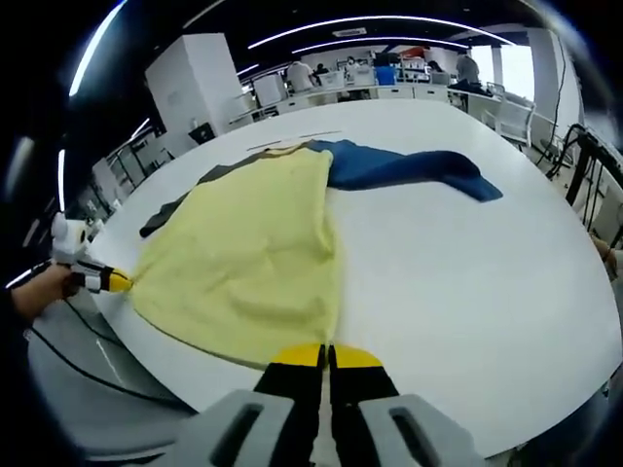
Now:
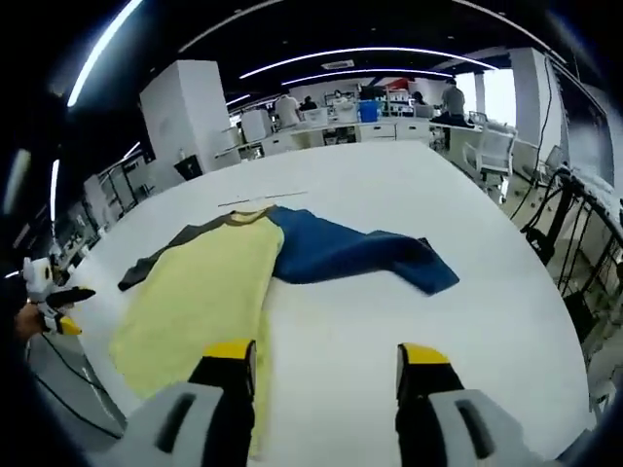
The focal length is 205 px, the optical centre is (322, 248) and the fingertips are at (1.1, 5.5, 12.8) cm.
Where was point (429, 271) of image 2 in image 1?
[478, 183]
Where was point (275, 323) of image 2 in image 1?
[340, 221]
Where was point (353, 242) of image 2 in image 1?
[401, 158]
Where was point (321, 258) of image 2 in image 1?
[373, 170]
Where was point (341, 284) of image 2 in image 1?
[397, 189]
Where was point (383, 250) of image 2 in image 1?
[431, 162]
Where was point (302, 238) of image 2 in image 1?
[349, 158]
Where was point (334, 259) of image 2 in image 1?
[385, 170]
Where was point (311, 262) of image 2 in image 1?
[363, 173]
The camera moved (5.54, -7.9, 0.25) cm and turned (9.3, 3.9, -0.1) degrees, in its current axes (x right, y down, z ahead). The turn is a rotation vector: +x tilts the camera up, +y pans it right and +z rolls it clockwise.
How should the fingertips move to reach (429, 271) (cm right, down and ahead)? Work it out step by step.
Same point in image 1: (478, 183)
Lens distortion: too large to triangulate
Depth ≈ 22.6 cm
Right of the camera ≈ 13.2 cm
Down from the camera ≈ 2.8 cm
Offset = (right, down, depth) - fingertips = (13.2, 2.8, 22.6) - (1.1, 5.5, 12.8) = (12.1, -2.7, 9.8) cm
Between the fingers? no
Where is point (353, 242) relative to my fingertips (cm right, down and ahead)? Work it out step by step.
Same point in image 1: (401, 158)
Lens distortion: too large to triangulate
Depth ≈ 27.3 cm
Right of the camera = (x - centre x) · depth / focal length = (353 - 322) · 27.3 / 205 = 4.1 cm
Down from the camera = (y - centre y) · depth / focal length = (242 - 248) · 27.3 / 205 = -0.8 cm
Offset = (right, down, depth) - fingertips = (4.1, -0.8, 27.3) - (1.1, 5.5, 12.8) = (3.0, -6.3, 14.5) cm
Between the fingers? no
